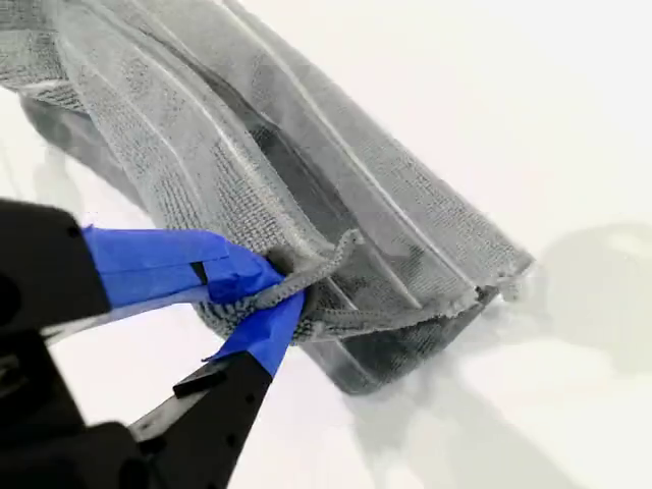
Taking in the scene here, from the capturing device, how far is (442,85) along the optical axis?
184 millimetres

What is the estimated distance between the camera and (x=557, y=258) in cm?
18.3

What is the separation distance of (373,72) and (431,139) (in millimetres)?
37

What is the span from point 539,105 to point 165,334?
247mm

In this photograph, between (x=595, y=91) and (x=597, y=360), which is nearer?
(x=595, y=91)

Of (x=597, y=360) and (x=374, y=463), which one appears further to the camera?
(x=374, y=463)

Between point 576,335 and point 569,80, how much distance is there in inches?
3.89

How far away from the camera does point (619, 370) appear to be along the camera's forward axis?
184mm

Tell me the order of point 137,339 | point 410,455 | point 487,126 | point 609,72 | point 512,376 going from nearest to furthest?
point 609,72
point 487,126
point 512,376
point 410,455
point 137,339

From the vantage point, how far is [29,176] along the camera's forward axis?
32.6cm

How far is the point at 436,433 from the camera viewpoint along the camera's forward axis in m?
0.229

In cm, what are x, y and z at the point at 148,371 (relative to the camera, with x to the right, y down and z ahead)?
(-12.4, 8.7, 31.5)

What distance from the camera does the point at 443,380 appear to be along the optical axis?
22.0cm

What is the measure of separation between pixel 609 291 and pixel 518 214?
0.146ft

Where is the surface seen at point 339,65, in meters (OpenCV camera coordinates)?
(0.004, -0.077, 0.200)

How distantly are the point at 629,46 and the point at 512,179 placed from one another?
0.187 ft

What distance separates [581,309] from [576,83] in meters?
0.086

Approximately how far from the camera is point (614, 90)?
15.8cm

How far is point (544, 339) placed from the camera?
7.63 inches

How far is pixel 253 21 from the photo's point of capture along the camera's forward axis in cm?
20.9

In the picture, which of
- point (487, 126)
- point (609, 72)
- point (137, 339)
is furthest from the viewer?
point (137, 339)

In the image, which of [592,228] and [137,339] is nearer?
[592,228]

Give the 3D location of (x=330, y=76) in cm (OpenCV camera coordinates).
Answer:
(0.0, -7.3, 20.3)
